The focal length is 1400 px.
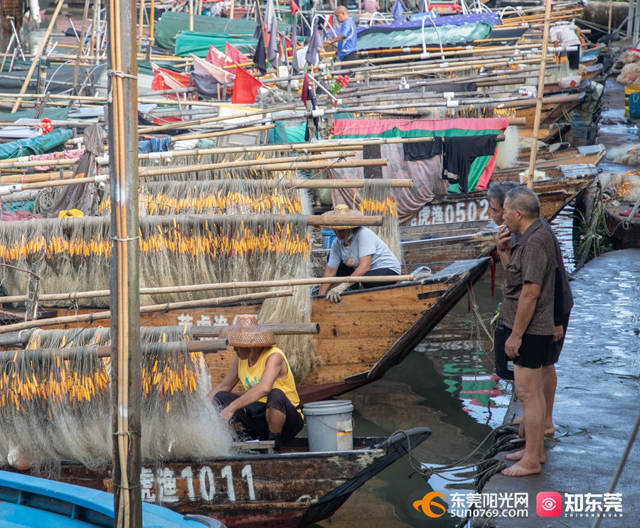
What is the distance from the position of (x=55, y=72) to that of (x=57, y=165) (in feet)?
52.0

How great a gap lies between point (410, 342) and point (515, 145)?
1242cm

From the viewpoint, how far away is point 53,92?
31.2 meters

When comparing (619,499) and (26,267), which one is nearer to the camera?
(619,499)

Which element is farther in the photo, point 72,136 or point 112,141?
point 72,136

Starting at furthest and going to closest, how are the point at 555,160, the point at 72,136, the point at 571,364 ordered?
the point at 555,160 > the point at 72,136 > the point at 571,364

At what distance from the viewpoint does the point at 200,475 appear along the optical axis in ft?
32.2

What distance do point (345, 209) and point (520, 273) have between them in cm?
592

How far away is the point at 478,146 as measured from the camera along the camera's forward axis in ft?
64.7

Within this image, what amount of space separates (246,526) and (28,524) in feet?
6.44

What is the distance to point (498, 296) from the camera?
22.7 meters

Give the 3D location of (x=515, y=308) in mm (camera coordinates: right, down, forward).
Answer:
(1254, 282, 8984)

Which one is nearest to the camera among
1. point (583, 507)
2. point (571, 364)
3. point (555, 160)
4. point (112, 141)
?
point (112, 141)

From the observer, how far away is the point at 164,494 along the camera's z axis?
9.88 m

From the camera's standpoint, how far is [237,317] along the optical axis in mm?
10719

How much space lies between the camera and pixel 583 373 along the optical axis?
12.5 metres

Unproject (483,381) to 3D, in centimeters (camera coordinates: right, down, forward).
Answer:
(194, 140, 1669)

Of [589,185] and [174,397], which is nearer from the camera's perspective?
[174,397]

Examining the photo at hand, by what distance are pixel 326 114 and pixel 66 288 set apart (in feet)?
21.6

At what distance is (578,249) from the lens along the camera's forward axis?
2562cm

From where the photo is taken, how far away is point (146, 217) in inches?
528

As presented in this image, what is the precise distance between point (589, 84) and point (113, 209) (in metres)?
31.1

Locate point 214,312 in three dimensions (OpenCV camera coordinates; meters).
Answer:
(-1.01, 0.46, 13.41)
